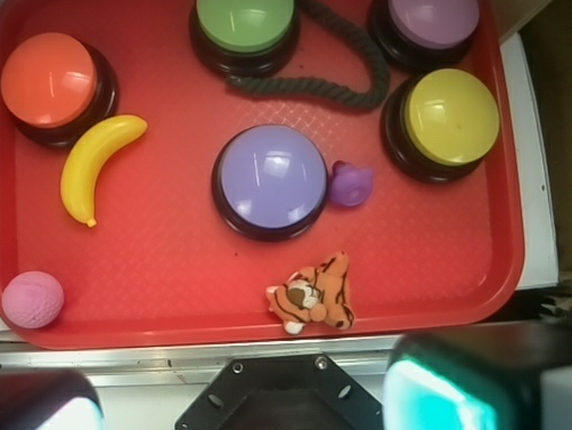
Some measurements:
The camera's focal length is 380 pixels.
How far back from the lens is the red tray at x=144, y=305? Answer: About 29 centimeters.
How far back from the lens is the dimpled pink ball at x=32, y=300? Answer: About 26 centimeters.
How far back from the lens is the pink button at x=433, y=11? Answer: About 27 centimeters.
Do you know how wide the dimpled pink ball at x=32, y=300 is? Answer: Just about 4 centimeters.
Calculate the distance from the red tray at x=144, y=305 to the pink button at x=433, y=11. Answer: It comes to 32 centimeters.
